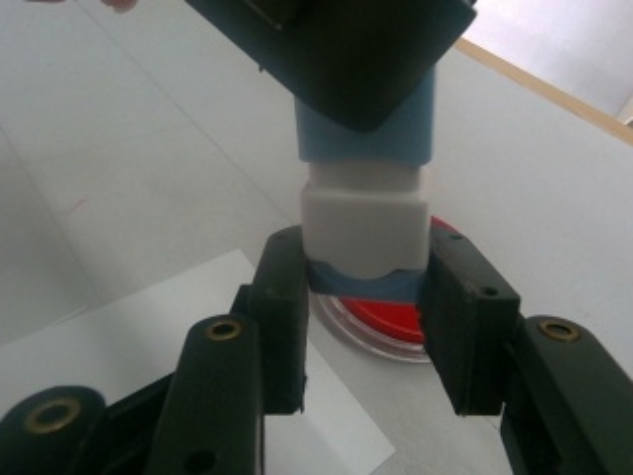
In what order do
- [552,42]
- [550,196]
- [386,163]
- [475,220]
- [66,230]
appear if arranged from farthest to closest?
[552,42]
[550,196]
[475,220]
[66,230]
[386,163]

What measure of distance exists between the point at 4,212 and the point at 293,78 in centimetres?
17.7

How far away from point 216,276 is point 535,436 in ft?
0.470

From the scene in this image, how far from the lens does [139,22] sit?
0.338 metres

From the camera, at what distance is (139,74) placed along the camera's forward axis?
0.938 ft

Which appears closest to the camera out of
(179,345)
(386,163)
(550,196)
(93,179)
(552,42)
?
(386,163)

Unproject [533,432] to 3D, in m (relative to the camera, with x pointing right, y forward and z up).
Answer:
(0.032, 0.063, -0.029)

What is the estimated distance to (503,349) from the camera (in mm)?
72

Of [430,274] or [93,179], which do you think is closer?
[430,274]

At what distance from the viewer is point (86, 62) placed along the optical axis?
284 millimetres

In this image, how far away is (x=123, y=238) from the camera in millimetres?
189

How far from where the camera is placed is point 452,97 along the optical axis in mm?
345

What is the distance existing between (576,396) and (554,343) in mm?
12

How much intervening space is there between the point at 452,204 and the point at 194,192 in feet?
0.468

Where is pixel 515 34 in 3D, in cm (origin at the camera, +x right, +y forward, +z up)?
(69.9, 148.6, 71.3)

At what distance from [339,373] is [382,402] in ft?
0.063

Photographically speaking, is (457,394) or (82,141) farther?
(82,141)

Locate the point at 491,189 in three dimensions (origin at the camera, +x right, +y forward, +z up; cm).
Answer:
(10.9, 26.5, 3.0)

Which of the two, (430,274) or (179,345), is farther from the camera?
(179,345)

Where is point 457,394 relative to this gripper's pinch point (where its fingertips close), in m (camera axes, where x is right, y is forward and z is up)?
(0.014, -0.036, -0.022)

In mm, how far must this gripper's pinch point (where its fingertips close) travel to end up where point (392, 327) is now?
61

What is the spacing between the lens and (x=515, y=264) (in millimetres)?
221

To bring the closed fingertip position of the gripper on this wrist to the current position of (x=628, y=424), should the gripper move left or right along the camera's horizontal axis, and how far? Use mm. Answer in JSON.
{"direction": "right", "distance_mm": 25}

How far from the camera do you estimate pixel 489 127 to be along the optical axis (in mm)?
320

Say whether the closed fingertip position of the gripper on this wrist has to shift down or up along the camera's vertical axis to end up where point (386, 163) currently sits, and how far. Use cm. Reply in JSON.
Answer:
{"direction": "up", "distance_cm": 2.1}

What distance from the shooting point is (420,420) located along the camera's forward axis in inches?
6.10

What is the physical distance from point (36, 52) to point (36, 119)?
7.9cm
